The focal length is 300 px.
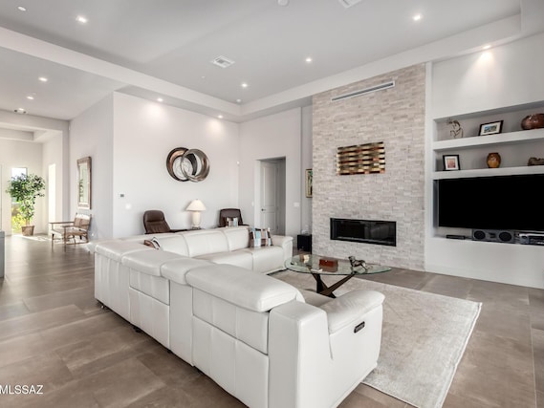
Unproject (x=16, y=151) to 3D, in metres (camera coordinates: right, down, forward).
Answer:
(-8.63, -1.78, 9.88)

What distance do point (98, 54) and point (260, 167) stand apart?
4.51 metres

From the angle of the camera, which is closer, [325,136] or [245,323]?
[245,323]

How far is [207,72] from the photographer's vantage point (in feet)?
19.1

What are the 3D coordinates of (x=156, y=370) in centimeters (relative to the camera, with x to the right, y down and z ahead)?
(-82, 118, 210)

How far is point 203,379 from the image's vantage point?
200 centimetres

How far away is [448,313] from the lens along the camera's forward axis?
3.20 metres

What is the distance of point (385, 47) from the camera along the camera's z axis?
16.2 feet

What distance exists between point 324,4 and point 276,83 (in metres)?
2.68

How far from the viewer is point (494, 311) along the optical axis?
327cm

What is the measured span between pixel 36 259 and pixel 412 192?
715cm

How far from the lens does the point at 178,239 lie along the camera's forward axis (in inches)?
158

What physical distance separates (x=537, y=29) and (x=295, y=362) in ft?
17.5

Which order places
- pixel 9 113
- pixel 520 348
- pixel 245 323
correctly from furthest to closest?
pixel 9 113
pixel 520 348
pixel 245 323

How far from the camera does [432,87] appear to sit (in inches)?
197

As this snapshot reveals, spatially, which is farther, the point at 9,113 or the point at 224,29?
the point at 9,113

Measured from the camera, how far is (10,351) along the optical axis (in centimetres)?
234

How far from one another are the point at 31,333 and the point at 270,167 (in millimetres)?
6783

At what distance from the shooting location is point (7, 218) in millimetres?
9783

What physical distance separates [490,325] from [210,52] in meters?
5.35

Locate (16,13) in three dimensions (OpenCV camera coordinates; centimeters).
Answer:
(-342, -255, 392)

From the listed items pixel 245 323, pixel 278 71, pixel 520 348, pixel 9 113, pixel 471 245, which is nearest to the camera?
pixel 245 323

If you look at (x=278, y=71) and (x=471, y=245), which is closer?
(x=471, y=245)
